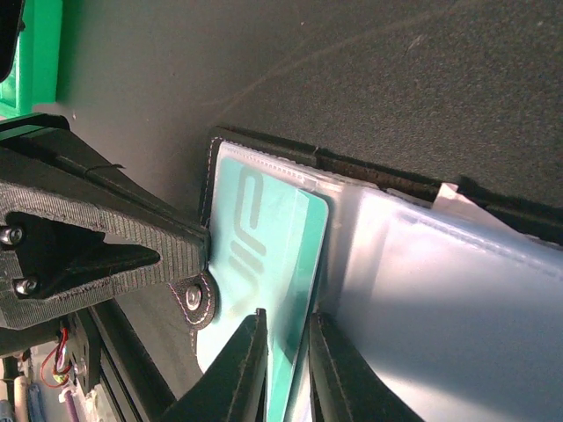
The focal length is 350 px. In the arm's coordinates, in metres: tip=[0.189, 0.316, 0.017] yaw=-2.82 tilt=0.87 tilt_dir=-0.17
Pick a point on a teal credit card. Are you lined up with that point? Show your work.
Teal credit card: pixel (266, 224)
Spot straight below the gripper: (291, 330)
Offset right in the picture: about -0.010 m
Offset up in the picture: about 0.029 m
Picture right, in the arm's axes = (cos(yaw), sin(yaw)) = (cos(-2.82), sin(-2.82)) = (-0.949, -0.316)
Picture up, in the arm's axes = (-sin(yaw), cos(yaw)) = (0.316, -0.949)
Move = offset right * picture right + offset up * picture up = -0.010 * (-0.949, -0.316) + 0.029 * (0.316, -0.949) = (0.019, -0.024) m
New position = tip + move = (0.189, 0.316) + (0.019, -0.024) = (0.208, 0.292) m
Length of the move = sqrt(0.019^2 + (-0.024)^2) = 0.031 m
Lined up (within 0.02 m)? 0.031 >= 0.02, so no
